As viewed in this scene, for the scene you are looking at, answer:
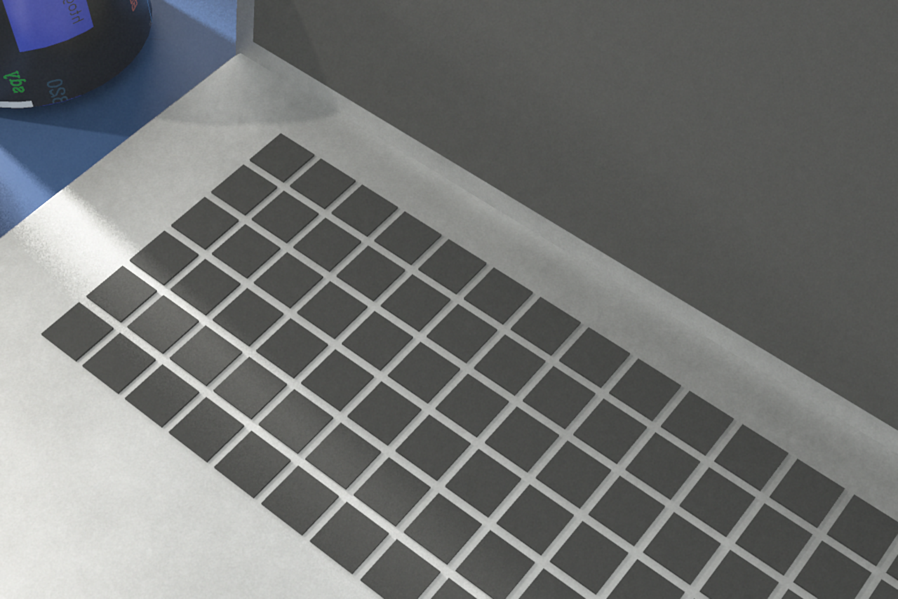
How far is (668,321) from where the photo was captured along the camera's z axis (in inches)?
17.09

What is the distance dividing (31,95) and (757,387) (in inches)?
10.86

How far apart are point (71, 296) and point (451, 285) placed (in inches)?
4.83

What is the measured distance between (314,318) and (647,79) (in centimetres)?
12.8

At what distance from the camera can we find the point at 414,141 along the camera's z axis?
1.540ft

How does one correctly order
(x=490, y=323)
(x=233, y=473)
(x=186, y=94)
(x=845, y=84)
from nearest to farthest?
(x=845, y=84) < (x=233, y=473) < (x=490, y=323) < (x=186, y=94)

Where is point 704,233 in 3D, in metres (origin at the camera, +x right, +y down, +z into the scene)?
(0.077, -0.020, 0.409)

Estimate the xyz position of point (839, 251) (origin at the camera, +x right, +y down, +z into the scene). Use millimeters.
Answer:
(110, -14, 381)

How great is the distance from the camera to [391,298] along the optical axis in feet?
1.435

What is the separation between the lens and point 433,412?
41.3 cm

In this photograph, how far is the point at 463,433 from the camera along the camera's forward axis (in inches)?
16.11

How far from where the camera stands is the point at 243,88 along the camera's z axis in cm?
49.4

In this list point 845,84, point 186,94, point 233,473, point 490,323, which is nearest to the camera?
point 845,84

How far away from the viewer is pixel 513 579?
0.380 meters

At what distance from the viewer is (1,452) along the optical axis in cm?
40.4

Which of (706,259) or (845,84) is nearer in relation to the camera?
(845,84)

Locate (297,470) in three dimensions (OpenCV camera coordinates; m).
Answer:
(-0.045, 0.051, 0.400)

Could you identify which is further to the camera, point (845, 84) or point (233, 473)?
point (233, 473)

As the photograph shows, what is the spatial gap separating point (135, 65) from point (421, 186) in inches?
5.17

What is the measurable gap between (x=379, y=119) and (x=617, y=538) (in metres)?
0.173

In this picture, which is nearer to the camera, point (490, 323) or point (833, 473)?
point (833, 473)

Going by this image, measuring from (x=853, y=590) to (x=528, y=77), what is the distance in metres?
0.179

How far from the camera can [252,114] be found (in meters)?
0.486
